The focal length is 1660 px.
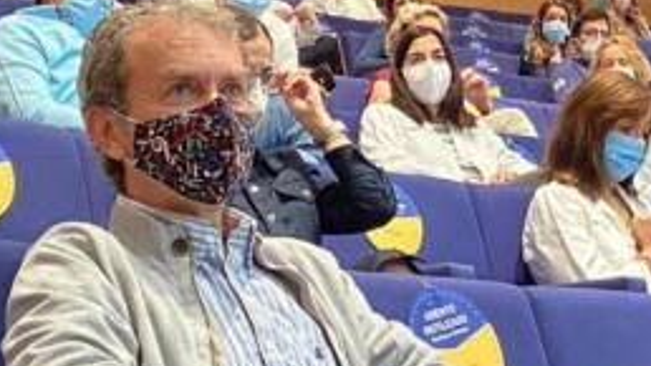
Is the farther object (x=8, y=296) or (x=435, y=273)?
(x=435, y=273)

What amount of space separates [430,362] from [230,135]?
300 millimetres

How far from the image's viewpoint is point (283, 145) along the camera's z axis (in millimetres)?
2700

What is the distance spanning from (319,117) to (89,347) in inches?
46.9

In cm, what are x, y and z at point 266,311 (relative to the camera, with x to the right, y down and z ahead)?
(-6, 12, 158)

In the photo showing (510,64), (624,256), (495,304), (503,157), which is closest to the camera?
(495,304)

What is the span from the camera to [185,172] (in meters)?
1.60

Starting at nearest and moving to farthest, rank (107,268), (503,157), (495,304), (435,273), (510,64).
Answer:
(107,268) < (495,304) < (435,273) < (503,157) < (510,64)

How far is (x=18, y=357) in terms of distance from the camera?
55.1 inches

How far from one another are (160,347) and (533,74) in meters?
5.27

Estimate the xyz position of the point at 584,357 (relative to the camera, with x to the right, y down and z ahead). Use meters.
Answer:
(0.34, 0.23, 2.18)

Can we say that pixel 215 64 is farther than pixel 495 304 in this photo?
No

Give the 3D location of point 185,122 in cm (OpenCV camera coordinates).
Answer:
(-13, -6, 161)

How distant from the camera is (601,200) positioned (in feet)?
10.5

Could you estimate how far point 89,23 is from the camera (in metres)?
3.35

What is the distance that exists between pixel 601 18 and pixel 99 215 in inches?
178

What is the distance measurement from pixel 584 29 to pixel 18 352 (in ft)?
18.1

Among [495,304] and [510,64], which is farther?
[510,64]

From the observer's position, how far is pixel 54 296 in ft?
4.67

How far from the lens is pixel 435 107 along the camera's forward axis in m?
3.85

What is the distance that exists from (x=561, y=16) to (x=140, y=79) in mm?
5530

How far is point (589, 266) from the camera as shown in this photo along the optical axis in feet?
9.98

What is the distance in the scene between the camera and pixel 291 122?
8.98 feet
